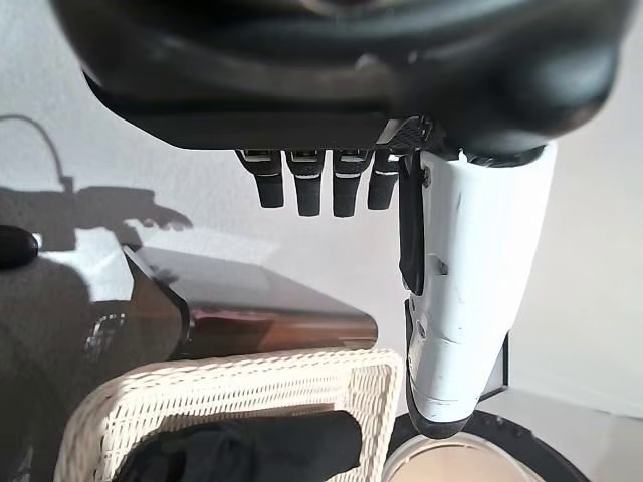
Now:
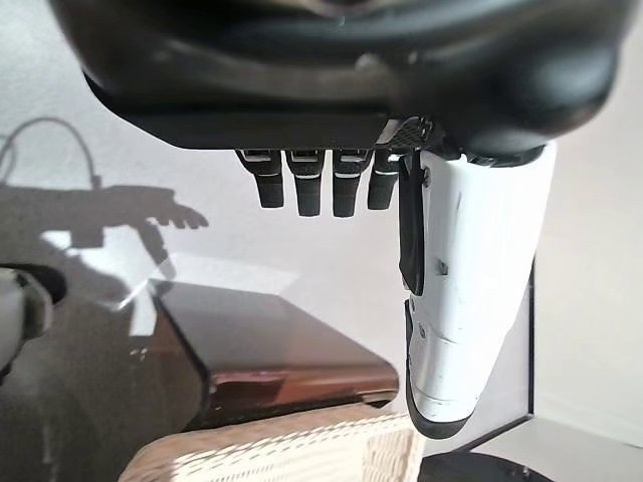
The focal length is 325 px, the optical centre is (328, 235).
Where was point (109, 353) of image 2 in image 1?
[85, 318]
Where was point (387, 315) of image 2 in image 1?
[368, 289]
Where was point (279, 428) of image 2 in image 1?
[262, 356]
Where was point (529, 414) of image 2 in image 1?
[504, 385]
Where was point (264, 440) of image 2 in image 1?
[246, 361]
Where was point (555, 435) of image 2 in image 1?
[529, 404]
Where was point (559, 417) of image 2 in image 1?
[532, 388]
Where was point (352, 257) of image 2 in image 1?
[332, 230]
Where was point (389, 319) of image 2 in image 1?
[370, 293]
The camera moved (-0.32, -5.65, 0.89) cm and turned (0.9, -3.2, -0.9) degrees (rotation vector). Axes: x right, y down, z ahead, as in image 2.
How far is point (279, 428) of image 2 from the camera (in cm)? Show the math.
Same point in image 1: (262, 356)
Lens distortion: small
Corrected for the turn = (262, 356) rotated by (-0.9, 3.2, 0.9) degrees = (278, 360)
Disparity in y = 360 − 428 = -68 px
Pixels from centre = 360 − 235 = 125 px
Depth = (focal length × move down − pixels from centre × move ahead) ÷ disparity = (325 × (-5.65) − 125 × 0.89) ÷ (-68) = (-1836.25 − 111.25) ÷ (-68) = -1947.5 ÷ (-68) = 28.6 cm
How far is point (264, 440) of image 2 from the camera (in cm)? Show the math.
Same point in image 1: (246, 361)
Lens distortion: small
Corrected for the turn = (246, 361) rotated by (-0.9, 3.2, 0.9) degrees = (263, 364)
Disparity in y = 364 − 440 = -76 px
Pixels from centre = 364 − 235 = 129 px
Depth = (focal length × move down − pixels from centre × move ahead) ÷ disparity = (325 × (-5.65) − 129 × 0.89) ÷ (-76) = (-1836.25 − 114.81) ÷ (-76) = -1951.06 ÷ (-76) = 25.7 cm
